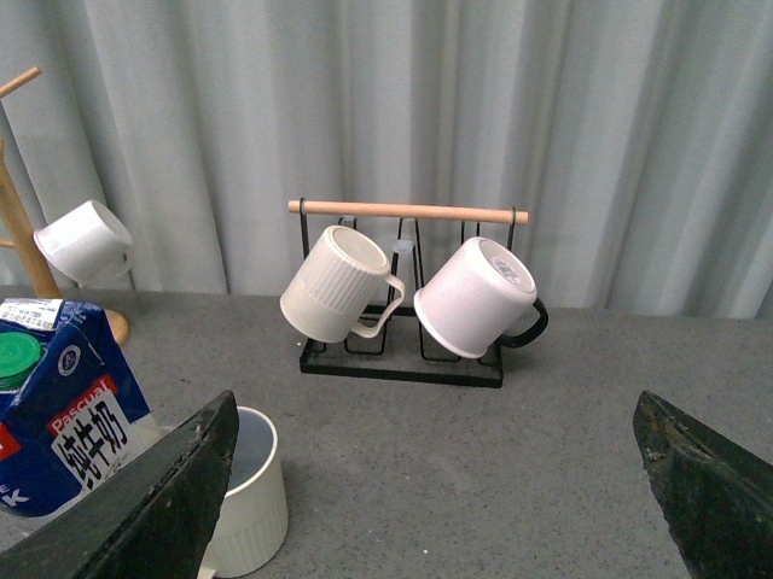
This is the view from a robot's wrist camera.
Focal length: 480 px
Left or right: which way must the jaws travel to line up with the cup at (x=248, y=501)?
left
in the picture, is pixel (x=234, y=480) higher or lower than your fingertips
lower
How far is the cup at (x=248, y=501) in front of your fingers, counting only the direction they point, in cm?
~12.2 cm
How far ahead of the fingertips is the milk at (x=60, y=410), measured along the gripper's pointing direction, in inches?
~3.4 in
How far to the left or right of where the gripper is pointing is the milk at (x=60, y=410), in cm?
left 15.7 cm
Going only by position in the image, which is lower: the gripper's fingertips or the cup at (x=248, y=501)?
the cup at (x=248, y=501)
